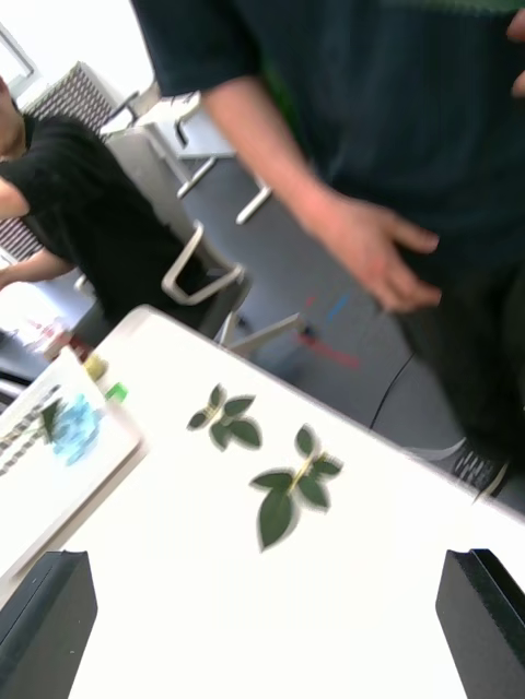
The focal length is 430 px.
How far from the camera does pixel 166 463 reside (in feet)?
2.286

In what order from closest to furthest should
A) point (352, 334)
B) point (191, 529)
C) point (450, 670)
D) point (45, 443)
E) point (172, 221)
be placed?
point (450, 670)
point (191, 529)
point (45, 443)
point (172, 221)
point (352, 334)

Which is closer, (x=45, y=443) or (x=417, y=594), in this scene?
(x=417, y=594)

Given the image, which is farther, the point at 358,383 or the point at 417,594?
the point at 358,383

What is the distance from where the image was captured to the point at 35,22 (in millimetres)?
2794

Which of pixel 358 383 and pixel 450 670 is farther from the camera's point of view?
pixel 358 383

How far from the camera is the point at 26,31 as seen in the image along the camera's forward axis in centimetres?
282.8

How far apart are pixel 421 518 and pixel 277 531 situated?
0.556 feet

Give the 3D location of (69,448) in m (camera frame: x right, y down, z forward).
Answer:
(-0.344, 0.179, 0.785)

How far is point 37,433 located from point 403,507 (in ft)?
2.441

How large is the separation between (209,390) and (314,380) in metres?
0.928

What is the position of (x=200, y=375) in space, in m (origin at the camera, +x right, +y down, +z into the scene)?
(-0.103, 0.044, 0.788)

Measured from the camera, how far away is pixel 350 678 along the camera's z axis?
0.399 m

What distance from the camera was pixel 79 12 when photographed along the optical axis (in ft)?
9.006

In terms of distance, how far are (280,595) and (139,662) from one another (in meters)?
0.201

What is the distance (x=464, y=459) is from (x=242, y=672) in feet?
3.036

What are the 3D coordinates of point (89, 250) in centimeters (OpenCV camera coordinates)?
(-44.7, -26.8, 114.0)

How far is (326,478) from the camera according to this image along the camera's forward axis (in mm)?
534

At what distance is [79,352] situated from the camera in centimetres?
92.2

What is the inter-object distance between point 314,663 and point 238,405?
355 mm

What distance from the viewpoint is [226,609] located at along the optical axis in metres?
0.498

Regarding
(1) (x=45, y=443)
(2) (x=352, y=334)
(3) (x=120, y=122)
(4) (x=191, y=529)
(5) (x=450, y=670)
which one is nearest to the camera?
(5) (x=450, y=670)

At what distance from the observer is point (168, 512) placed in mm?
631
